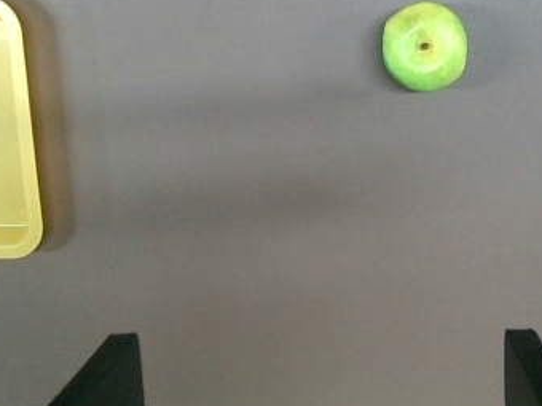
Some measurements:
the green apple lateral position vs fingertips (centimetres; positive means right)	6.7
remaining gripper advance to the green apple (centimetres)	37.1
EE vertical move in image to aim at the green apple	up
